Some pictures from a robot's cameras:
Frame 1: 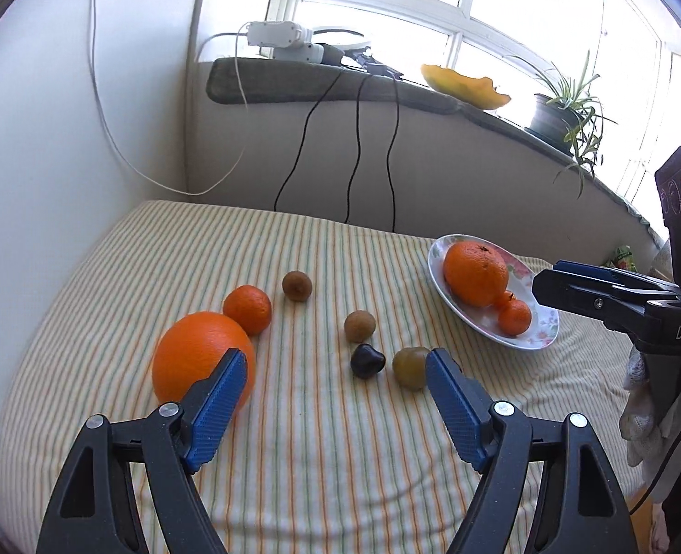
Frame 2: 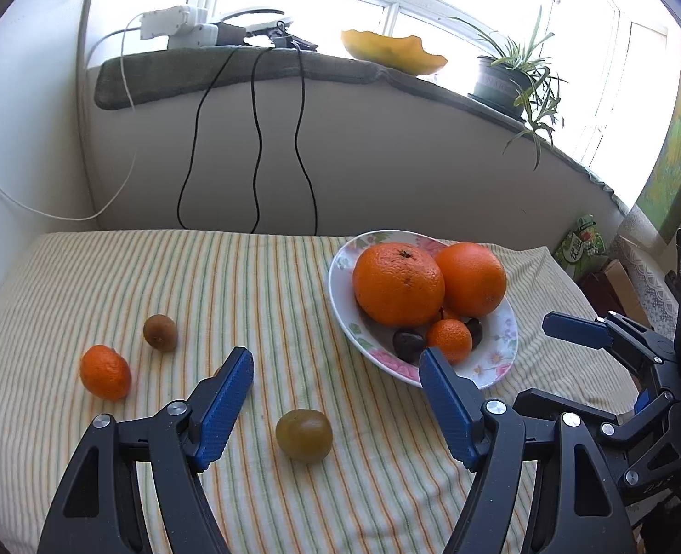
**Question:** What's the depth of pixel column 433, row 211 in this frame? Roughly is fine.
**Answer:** About 52 cm

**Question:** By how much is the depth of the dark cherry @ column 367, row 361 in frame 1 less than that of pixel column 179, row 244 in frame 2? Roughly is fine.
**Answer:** 5 cm

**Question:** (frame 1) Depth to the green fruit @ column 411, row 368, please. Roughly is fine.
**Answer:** About 19 cm

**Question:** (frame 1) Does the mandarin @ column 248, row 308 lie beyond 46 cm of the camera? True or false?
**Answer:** False

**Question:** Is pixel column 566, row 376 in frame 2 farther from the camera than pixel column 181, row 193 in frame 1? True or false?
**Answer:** False

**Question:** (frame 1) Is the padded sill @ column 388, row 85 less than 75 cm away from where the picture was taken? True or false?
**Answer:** True

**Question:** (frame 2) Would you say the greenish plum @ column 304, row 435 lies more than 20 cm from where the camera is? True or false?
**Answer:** False

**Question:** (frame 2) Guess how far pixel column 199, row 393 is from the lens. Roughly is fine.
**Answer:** About 8 cm

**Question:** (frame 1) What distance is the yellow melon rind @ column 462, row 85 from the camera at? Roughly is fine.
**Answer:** About 38 cm

